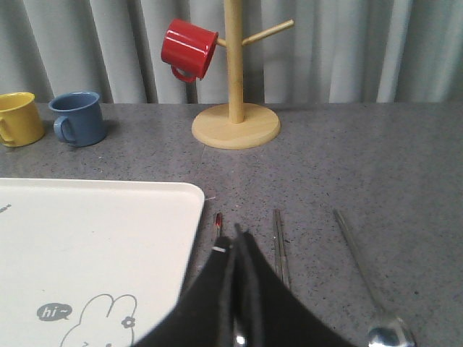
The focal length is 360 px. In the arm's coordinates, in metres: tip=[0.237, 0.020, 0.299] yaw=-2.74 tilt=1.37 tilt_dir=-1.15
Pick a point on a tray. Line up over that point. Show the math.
Tray: at (95, 251)
Where the gripper would land: below the image
Offset right in the image ≈ -0.165 m
Offset up in the image ≈ 0.191 m
Image right, in the arm's axes = (cos(yaw), sin(yaw)) = (cos(-2.74), sin(-2.74)) = (-0.920, -0.391)
Image up, in the arm's axes = (-sin(yaw), cos(yaw)) = (0.391, -0.920)
Move = offset right × image right + offset up × image up = -0.165 × (-0.920, -0.391) + 0.191 × (0.391, -0.920) = (0.226, -0.111) m
Target = tip + move = (0.237, 0.020) + (0.226, -0.111) = (0.463, -0.091) m
Length of the move = √(0.226² + (-0.111)²) = 0.252 m
Lined up before the move (within 0.02 m)? 0.252 ≥ 0.02, so no
